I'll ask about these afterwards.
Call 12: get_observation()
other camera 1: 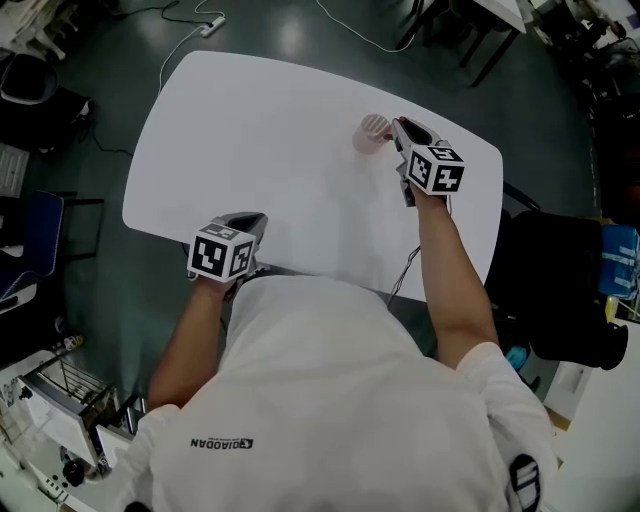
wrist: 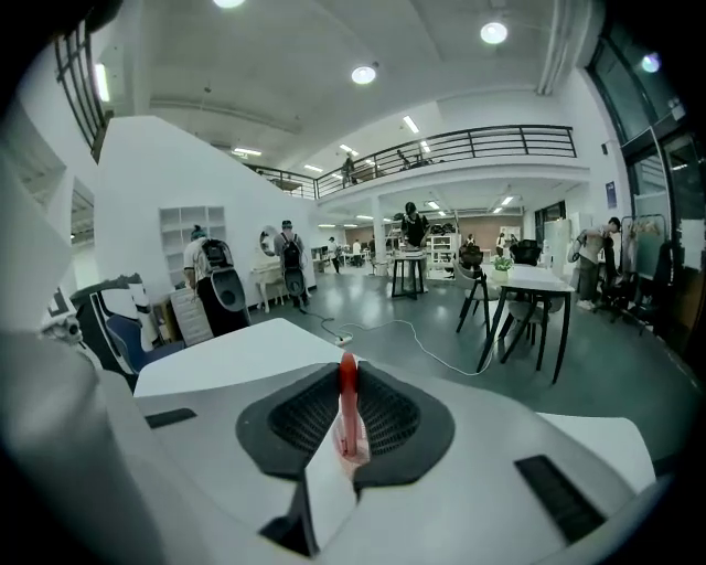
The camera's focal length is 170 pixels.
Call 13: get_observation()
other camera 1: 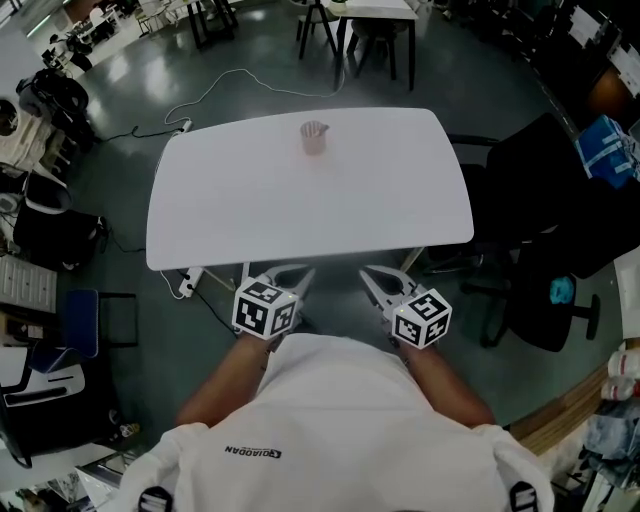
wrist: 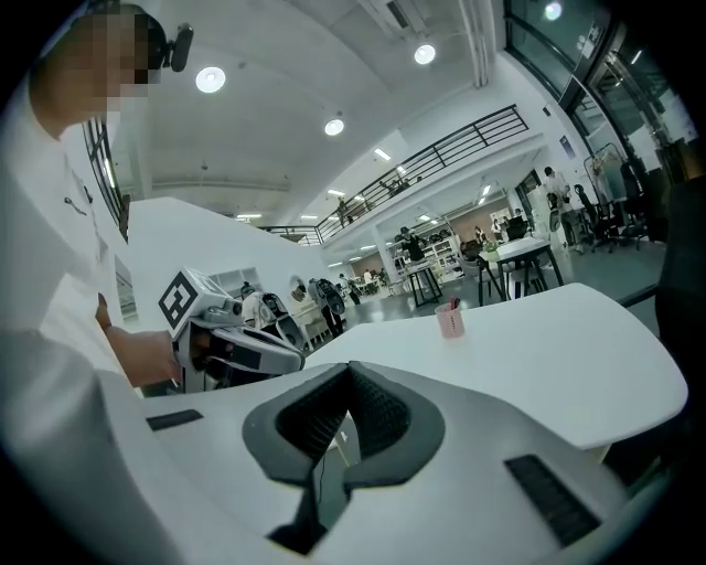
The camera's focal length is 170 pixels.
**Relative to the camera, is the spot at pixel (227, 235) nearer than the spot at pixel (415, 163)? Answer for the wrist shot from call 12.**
yes

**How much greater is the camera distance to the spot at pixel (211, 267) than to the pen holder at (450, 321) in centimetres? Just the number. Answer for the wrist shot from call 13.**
172

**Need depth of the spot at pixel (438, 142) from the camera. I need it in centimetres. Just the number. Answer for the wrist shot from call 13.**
342

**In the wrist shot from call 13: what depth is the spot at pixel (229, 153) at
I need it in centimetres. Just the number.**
338

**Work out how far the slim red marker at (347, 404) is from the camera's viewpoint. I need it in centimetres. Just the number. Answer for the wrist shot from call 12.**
10

